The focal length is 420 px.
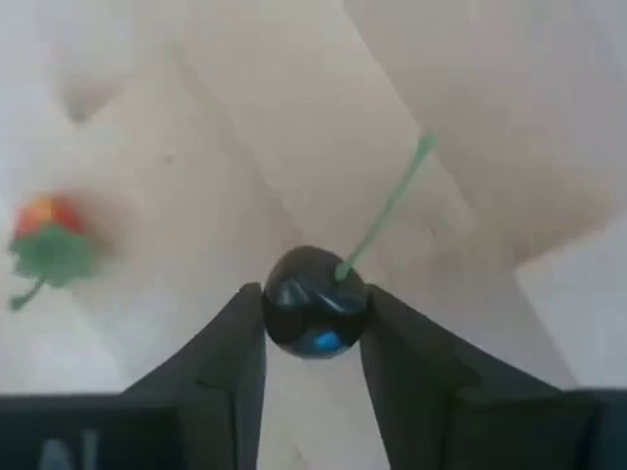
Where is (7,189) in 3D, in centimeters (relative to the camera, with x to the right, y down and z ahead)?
(-11.4, -1.7, 14.8)

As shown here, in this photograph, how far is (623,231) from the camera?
11.6 centimetres

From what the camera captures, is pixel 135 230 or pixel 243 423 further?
pixel 135 230

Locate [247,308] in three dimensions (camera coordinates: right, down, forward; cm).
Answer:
(-1.3, 1.5, 8.4)

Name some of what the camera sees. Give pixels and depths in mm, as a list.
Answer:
- dark berry (314, 311): 91 mm

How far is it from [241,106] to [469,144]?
6.6cm

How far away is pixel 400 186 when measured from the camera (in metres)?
0.122

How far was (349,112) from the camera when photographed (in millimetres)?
121

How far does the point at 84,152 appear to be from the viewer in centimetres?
13.9

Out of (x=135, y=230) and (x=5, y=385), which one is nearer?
(x=135, y=230)

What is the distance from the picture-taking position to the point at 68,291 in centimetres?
15.3

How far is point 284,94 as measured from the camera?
0.403 feet

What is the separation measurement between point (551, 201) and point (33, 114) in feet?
0.541

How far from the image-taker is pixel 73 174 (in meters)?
0.141

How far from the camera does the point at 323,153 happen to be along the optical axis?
12.5cm

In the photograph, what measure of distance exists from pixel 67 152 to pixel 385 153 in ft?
0.352

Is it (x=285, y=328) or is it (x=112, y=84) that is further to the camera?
(x=112, y=84)

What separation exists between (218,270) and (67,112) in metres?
0.074
